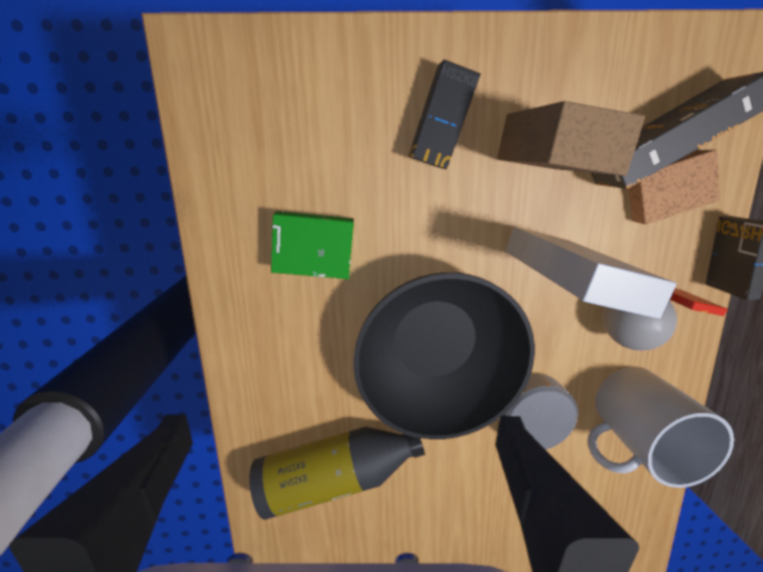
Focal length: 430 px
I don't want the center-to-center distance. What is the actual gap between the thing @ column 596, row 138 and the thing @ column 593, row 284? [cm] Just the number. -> 6.1
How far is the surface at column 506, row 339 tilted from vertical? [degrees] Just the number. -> 43
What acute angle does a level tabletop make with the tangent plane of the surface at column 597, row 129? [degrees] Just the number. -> 0
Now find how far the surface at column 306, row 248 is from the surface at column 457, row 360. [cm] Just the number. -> 20.7
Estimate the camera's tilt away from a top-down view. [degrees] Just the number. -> 18
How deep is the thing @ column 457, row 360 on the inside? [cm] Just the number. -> 5.1
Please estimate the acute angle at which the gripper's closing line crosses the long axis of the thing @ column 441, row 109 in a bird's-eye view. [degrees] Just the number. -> 73
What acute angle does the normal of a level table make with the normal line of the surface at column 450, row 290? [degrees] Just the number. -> 39
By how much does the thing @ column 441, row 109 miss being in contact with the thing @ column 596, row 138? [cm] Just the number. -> 4.3
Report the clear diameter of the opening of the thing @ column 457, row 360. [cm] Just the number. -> 16.9
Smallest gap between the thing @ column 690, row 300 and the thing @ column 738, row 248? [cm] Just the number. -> 2.7
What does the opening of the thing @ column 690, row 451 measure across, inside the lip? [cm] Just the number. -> 8.1
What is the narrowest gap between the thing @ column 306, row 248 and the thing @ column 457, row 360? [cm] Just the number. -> 3.7
